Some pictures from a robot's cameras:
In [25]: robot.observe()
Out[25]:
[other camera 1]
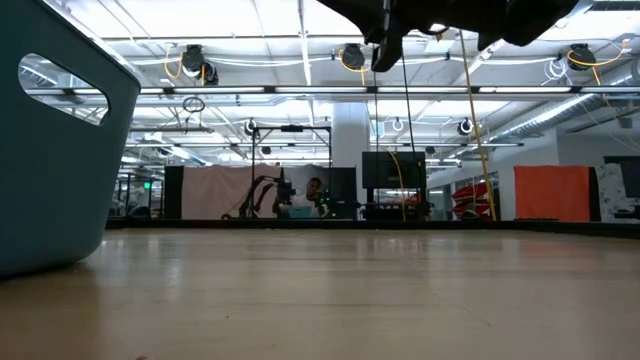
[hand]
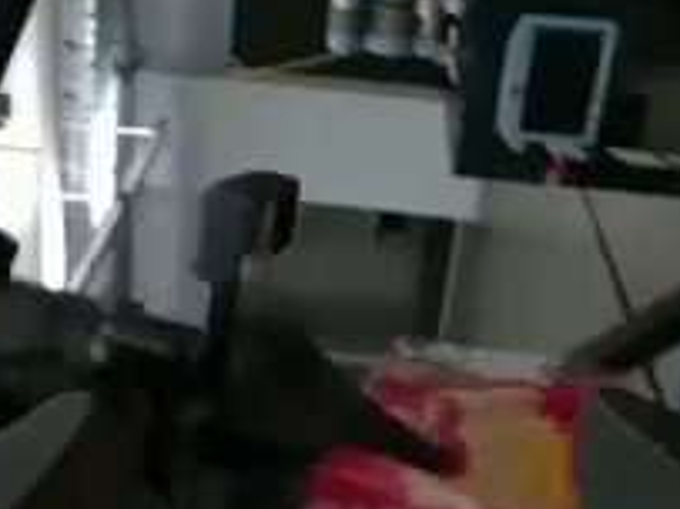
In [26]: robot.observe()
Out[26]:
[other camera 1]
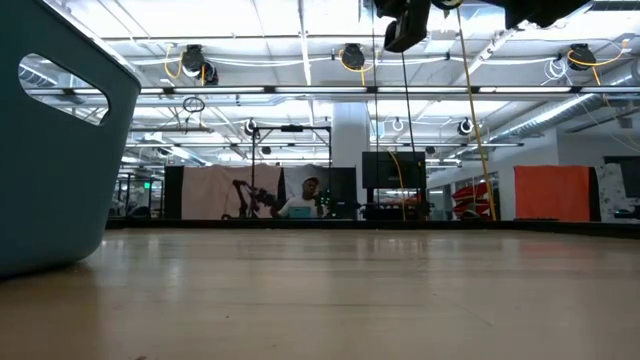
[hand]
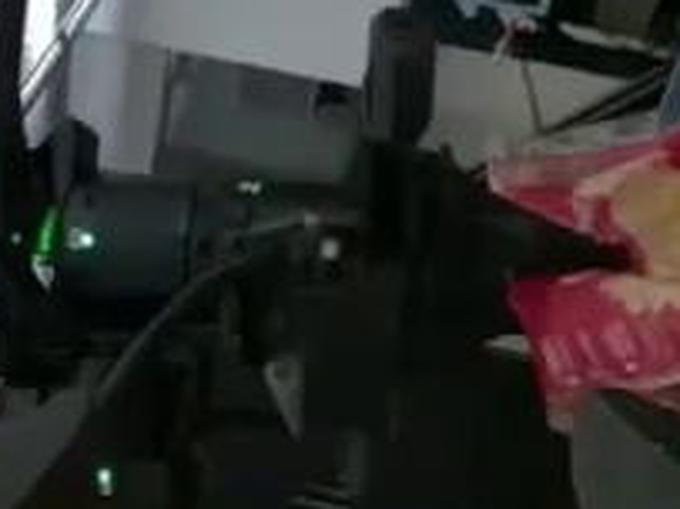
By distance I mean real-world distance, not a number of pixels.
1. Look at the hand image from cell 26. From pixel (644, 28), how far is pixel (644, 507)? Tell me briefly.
approx 2.74 m
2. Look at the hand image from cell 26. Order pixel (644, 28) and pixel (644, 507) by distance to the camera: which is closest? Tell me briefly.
That's pixel (644, 507).
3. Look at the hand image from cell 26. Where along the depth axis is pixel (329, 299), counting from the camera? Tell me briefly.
About 0.36 m from the camera.
